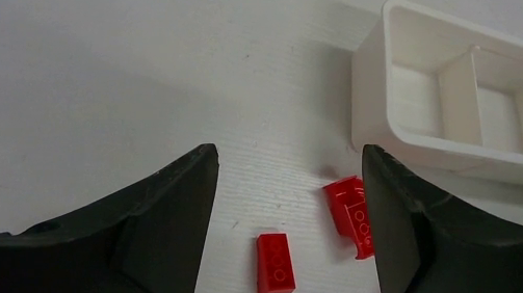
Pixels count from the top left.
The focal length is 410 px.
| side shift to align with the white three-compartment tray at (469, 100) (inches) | 4.8 right |
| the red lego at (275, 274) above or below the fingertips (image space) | below |
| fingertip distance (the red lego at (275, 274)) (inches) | 3.9 |
